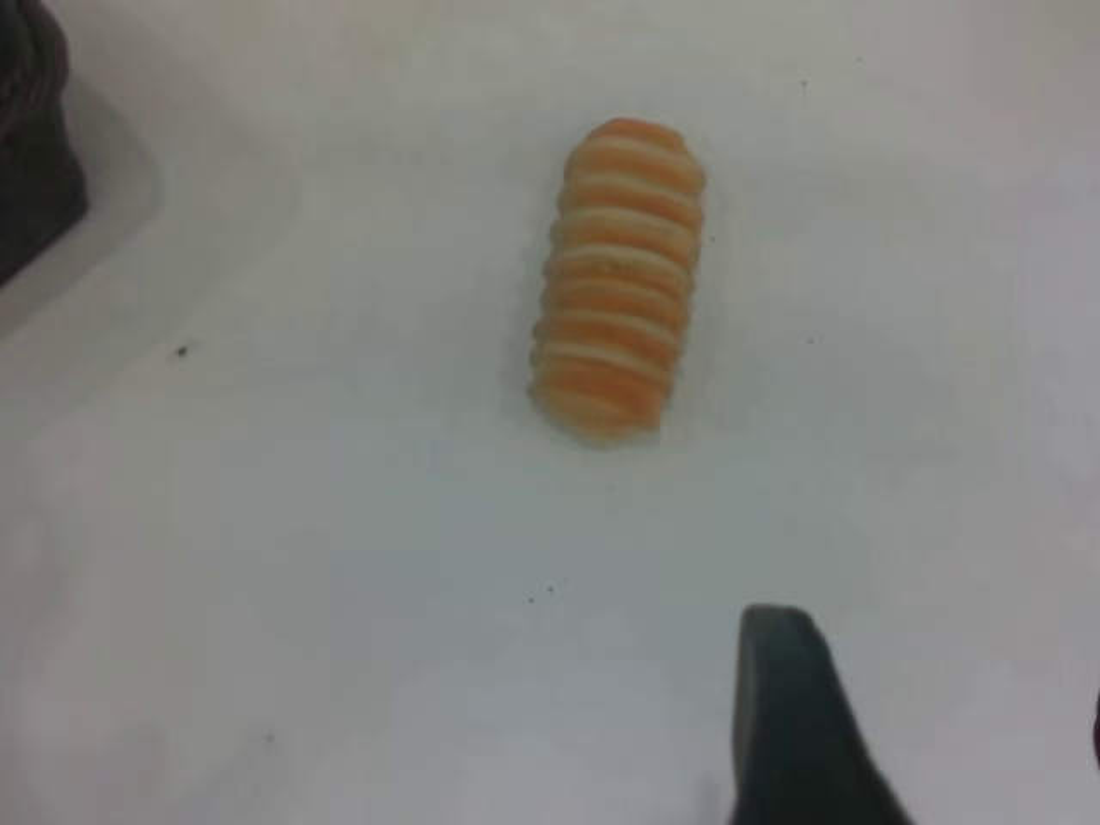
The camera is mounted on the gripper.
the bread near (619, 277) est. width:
6.2 cm
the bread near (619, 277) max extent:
14.2 cm
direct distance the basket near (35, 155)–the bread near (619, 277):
24.6 cm
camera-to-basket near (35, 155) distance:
43.5 cm
